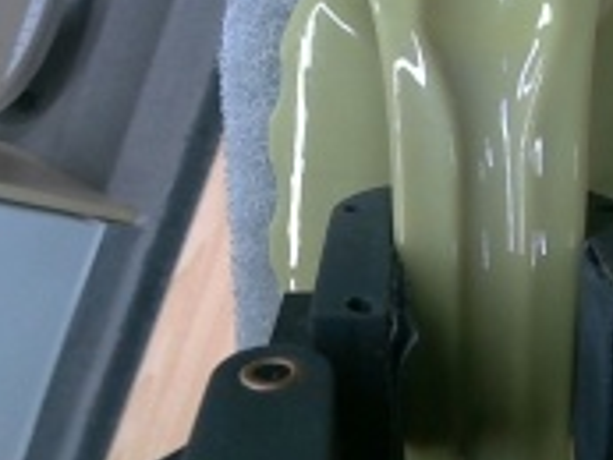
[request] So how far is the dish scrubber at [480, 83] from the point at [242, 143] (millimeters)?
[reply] Around 52 mm, point to point.
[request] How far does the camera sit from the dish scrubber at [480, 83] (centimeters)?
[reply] The depth is 8.6 cm.
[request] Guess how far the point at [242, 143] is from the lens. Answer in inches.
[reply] I'd estimate 5.1 in.
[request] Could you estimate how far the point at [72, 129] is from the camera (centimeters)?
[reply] About 172.6 cm.
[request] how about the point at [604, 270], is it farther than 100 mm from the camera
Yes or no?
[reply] No
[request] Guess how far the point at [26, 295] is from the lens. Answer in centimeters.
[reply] Depth: 136.9 cm.
